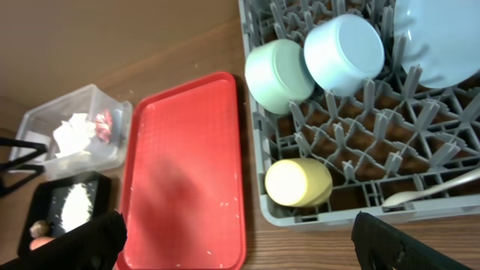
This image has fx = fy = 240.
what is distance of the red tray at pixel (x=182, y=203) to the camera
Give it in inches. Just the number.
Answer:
19.2
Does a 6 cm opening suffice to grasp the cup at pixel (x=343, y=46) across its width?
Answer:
no
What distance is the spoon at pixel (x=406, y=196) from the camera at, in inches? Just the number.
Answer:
12.0
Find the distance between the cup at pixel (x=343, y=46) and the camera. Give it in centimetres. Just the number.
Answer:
32.2
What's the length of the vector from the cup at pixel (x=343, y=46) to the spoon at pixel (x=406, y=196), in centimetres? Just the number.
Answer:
20.9
